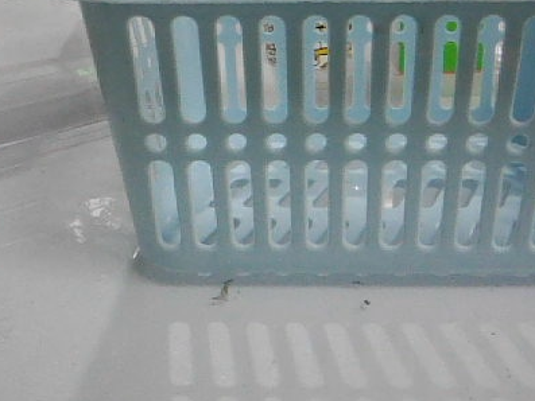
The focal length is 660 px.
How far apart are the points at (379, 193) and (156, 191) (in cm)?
11.1
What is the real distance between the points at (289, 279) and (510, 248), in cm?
11.9
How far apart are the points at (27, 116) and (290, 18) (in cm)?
35.8
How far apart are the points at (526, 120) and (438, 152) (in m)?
0.04
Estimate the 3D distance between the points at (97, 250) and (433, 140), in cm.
21.0
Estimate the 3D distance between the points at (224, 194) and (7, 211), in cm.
18.5
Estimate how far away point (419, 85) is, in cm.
29.9
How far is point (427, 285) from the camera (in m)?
0.36
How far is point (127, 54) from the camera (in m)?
0.30
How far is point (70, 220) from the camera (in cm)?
41.8
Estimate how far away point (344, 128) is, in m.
0.31
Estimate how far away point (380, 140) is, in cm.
31.3
